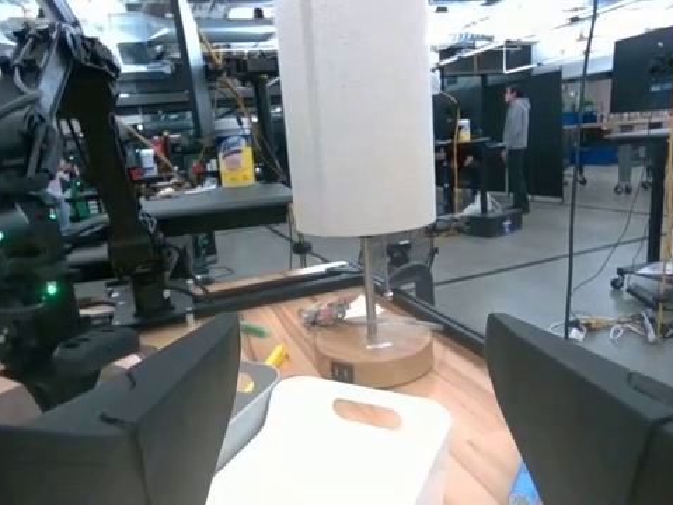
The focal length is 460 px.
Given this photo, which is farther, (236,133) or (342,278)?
(236,133)

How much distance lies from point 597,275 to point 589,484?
3.806 m

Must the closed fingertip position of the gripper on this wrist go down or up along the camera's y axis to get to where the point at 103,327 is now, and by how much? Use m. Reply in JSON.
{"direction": "down", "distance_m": 0.042}

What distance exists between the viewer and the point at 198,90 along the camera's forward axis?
3.416ft

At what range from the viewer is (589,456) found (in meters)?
0.073

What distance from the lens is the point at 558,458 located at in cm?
8.1

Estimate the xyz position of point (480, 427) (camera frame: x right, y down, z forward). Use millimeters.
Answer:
(131, 160, 417)

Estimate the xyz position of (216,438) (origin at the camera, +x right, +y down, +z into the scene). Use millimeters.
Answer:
(-23, 36, 87)

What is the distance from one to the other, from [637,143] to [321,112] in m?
3.122

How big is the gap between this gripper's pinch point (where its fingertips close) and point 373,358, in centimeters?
39.5

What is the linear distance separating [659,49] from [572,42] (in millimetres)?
2579

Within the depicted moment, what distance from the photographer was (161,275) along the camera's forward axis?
724 millimetres

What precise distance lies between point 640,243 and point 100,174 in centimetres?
437.5

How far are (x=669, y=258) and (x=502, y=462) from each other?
9.466ft

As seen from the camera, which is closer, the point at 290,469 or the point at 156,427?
the point at 156,427

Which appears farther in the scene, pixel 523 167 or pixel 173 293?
pixel 523 167

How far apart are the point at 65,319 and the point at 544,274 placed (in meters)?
3.673

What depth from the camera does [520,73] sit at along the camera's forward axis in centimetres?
491.5

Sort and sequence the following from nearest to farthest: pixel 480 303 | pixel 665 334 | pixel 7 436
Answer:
pixel 7 436, pixel 665 334, pixel 480 303

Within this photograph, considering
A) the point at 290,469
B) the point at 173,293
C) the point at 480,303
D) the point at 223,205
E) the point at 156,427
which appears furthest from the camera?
the point at 480,303

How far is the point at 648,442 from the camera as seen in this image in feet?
0.204

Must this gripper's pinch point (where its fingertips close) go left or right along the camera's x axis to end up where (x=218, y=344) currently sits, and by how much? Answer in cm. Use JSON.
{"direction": "left", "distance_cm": 2.9}

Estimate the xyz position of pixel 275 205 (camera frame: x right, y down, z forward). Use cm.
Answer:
(-14.5, -11.1, 106.9)

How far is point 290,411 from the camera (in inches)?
13.65

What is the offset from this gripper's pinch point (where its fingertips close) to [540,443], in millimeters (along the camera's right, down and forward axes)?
(32, 17, -23)

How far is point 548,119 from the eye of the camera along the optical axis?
454.4cm

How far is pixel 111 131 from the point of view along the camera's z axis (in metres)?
0.590
